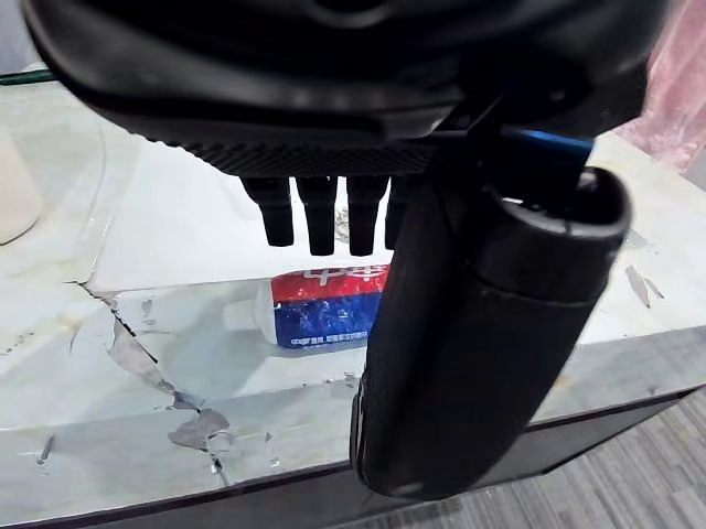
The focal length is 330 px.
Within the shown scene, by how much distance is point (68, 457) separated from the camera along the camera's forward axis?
6.67 inches

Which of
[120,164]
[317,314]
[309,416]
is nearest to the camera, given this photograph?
[317,314]

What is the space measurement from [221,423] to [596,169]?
19.7 cm

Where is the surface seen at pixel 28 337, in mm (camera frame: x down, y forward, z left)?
(30, 170, 173)

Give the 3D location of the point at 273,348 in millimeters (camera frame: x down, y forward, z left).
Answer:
(38, 181, 51)

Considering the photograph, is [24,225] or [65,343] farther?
[24,225]

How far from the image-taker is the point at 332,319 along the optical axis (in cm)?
17.0

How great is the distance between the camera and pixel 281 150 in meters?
0.070

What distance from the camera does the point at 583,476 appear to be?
2.904 ft

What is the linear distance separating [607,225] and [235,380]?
0.170 meters

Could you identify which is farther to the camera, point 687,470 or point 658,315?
point 687,470

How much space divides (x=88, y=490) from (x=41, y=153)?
27.3 centimetres

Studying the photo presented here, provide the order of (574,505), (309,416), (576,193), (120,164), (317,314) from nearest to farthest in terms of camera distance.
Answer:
1. (576,193)
2. (317,314)
3. (309,416)
4. (120,164)
5. (574,505)

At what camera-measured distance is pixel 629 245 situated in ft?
0.957

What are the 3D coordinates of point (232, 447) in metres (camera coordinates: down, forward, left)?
(0.104, 0.207, 0.084)

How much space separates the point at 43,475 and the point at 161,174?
223mm

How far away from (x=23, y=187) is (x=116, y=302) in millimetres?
107

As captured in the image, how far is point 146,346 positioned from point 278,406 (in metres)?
0.075

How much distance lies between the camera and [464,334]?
44mm

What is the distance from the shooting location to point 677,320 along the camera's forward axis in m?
0.236

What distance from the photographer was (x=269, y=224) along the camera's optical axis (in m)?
0.128

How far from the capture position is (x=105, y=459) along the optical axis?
17.9 centimetres

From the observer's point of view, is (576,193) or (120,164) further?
(120,164)
